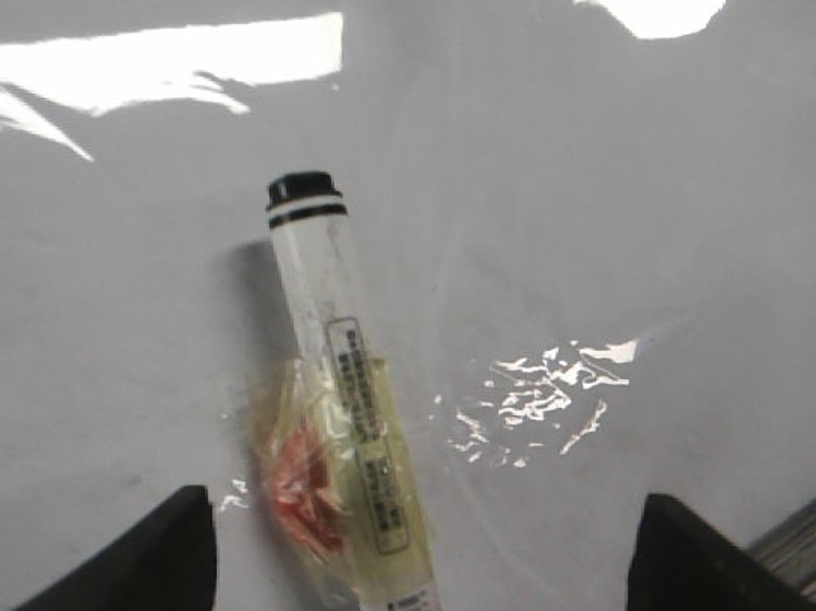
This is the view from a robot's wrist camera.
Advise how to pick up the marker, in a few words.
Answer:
Grip it gently across its narrow sides
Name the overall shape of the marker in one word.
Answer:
Cylindrical
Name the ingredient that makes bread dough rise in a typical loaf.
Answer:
Yeast
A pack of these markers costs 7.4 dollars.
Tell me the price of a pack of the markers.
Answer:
7.4 dollars
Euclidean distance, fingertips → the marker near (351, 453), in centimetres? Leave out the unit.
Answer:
2.5
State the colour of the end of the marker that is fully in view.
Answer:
Black
